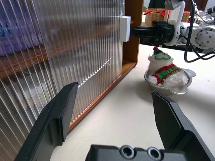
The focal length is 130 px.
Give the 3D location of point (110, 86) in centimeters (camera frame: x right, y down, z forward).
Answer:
(0.8, 1.4, 35.7)

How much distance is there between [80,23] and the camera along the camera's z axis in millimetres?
208

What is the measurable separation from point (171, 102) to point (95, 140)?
0.666ft

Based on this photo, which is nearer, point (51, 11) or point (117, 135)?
point (51, 11)

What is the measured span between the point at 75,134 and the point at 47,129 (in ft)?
0.718

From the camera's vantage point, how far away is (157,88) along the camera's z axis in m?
0.332

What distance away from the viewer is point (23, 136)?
0.182 metres

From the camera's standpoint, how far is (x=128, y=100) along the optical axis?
13.45 inches

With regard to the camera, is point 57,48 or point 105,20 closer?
point 57,48

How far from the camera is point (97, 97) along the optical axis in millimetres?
310

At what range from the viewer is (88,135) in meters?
0.258

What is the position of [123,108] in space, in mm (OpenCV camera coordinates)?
(39, 67, 318)

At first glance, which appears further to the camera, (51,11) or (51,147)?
(51,11)

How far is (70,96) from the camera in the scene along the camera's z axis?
82 mm

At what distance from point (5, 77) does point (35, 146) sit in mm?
125

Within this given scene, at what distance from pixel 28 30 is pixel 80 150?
8.09 inches

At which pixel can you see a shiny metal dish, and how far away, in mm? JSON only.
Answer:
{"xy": [168, 90], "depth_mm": 321}

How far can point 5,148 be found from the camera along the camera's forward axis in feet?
0.553

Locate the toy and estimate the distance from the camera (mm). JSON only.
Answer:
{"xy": [164, 69], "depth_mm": 343}
